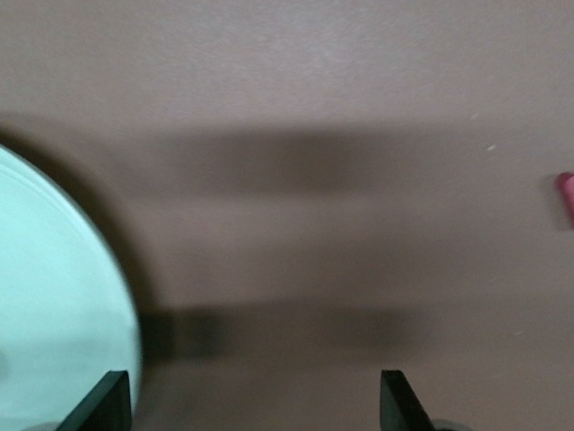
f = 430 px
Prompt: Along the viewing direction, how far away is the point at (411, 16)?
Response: 17.0 cm.

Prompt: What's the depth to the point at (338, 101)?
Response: 17.9 cm.

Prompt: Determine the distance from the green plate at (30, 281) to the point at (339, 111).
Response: 16.1 cm.

